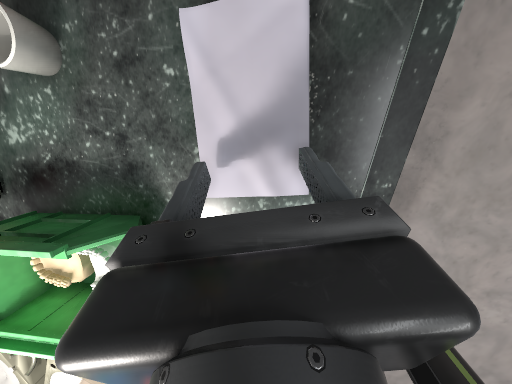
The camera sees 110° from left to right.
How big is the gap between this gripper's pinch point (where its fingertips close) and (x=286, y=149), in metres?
0.036

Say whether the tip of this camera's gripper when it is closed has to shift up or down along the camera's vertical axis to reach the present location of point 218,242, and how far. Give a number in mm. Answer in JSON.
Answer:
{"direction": "down", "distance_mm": 44}

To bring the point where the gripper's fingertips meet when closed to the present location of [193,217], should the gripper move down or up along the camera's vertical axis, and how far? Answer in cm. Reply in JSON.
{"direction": "down", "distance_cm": 4.1}

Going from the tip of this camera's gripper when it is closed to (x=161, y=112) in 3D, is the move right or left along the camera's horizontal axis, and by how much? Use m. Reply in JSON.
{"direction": "left", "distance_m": 0.091}

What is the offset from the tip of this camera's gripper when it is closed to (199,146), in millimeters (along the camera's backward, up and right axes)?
(-16, 20, -53)

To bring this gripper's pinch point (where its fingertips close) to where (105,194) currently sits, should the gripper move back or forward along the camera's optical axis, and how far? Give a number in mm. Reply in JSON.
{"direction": "forward", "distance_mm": 50}

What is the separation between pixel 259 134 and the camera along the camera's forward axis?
170mm

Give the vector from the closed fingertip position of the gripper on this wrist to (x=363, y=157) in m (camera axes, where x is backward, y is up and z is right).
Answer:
(-0.006, 0.007, 0.102)

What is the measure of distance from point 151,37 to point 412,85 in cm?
23.0

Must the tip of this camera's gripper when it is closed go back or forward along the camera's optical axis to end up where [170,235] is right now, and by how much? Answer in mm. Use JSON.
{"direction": "back", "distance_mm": 88}

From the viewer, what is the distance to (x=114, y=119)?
0.187m

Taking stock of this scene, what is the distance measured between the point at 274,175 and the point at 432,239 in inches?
47.48

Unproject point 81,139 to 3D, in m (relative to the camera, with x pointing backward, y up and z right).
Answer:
(-0.197, 0.057, -0.190)

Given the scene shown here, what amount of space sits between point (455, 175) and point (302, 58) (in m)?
1.133

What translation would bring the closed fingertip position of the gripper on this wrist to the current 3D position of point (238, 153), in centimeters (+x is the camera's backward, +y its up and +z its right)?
(-1.4, 1.3, -1.4)

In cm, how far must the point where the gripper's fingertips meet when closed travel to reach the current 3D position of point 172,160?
9.1

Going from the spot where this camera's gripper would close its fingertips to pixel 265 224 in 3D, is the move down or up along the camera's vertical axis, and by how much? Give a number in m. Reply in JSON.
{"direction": "down", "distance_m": 0.037}

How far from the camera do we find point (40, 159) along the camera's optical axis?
0.690 feet

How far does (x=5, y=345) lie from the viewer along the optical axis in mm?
179

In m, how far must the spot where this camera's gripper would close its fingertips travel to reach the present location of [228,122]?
0.047
